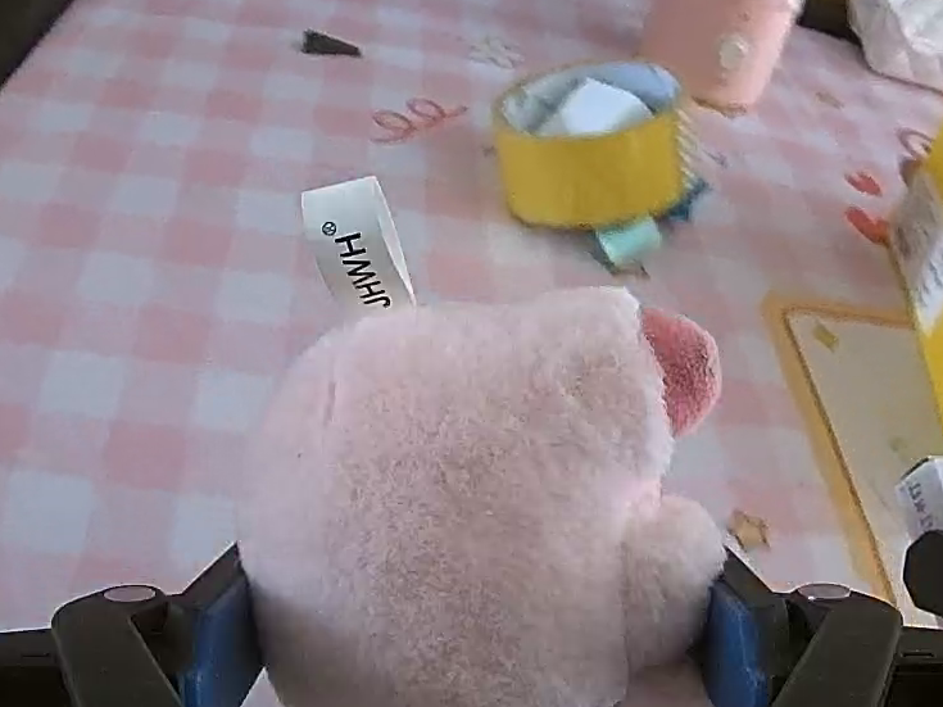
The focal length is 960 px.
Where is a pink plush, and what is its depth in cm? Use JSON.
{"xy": [480, 535], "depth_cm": 11.0}
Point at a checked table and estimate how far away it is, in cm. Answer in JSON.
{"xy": [172, 150], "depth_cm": 40.1}
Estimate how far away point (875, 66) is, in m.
0.686
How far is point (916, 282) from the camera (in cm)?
44.3
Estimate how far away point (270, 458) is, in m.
0.118
